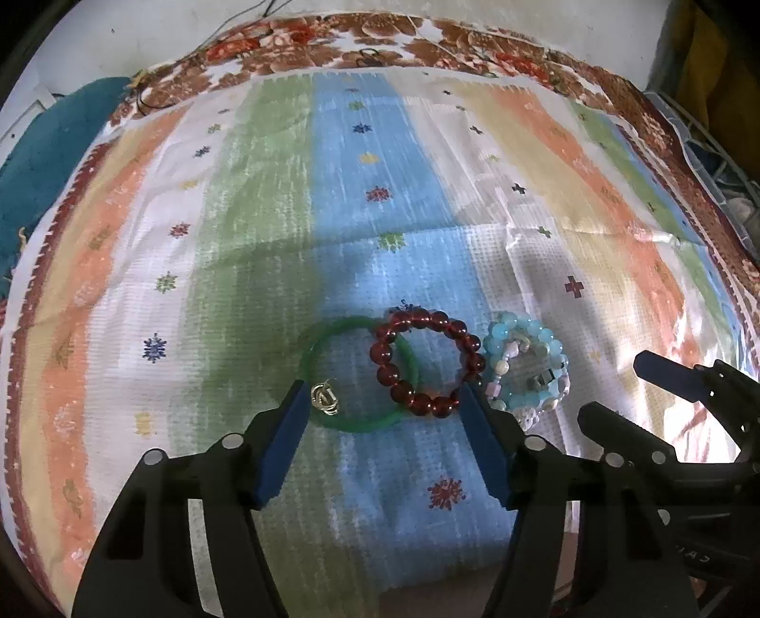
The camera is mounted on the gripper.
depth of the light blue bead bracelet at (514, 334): 0.185 m
